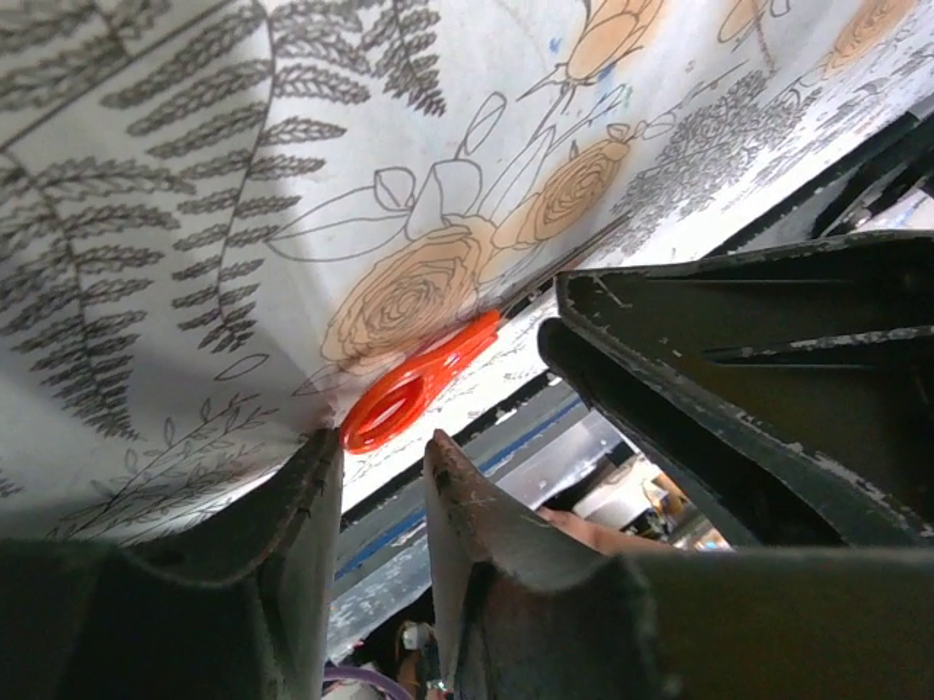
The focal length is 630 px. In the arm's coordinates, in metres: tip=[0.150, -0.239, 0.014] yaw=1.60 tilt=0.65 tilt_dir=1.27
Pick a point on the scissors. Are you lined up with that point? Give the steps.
Scissors: at (399, 397)
Spot straight below the gripper: (377, 435)
Error right in the image ≈ 0.008 m
Error up in the image ≈ 0.007 m
Image right, in the arm's axes = (cos(yaw), sin(yaw)) = (cos(1.60), sin(1.60)) = (-0.029, 1.000)
Image up, in the arm's axes = (-sin(yaw), cos(yaw)) = (-1.000, -0.029)
Move = error right × image right + error up × image up = 0.008 × (-0.029, 1.000) + 0.007 × (-1.000, -0.029) = (-0.007, 0.008) m
Goal = tip + move = (0.150, -0.239) + (-0.007, 0.008) = (0.143, -0.231) m
Distance to move = √((-0.007)² + 0.008²) = 0.011 m
Lined up (within 0.02 m)? 0.011 < 0.02, so yes
